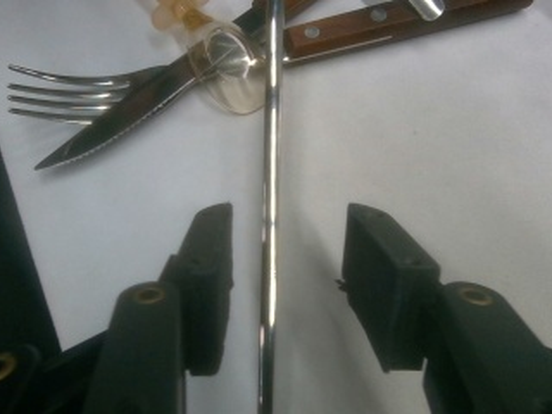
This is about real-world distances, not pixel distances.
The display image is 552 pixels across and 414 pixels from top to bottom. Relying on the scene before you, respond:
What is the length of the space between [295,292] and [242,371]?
0.097ft

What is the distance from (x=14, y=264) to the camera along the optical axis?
18.1cm

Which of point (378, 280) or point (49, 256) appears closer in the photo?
point (378, 280)

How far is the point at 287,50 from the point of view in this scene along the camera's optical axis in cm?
14.7

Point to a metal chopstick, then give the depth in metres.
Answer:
(269, 173), 0.135 metres

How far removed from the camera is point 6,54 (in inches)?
6.28

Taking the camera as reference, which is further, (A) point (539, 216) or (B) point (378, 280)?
(A) point (539, 216)

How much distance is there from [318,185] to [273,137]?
25 mm

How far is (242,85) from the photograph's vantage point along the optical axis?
0.484ft

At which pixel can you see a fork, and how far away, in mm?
(61, 92), 147 mm

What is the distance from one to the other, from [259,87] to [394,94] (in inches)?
2.04

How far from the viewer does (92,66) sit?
0.156 metres

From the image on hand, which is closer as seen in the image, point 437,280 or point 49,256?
point 437,280

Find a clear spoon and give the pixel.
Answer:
(230, 59)

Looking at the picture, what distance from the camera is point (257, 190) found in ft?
0.442

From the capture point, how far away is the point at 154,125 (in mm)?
145

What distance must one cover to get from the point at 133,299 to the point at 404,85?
0.418 ft

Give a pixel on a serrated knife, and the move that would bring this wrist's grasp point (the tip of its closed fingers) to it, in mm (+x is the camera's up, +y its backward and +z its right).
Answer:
(112, 130), offset (36, -25, -64)

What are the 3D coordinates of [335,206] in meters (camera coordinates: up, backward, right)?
(0.000, -0.132, 0.020)

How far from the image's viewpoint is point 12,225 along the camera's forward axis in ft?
0.632

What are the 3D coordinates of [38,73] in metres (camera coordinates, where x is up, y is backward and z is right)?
(0.053, -0.144, -0.095)
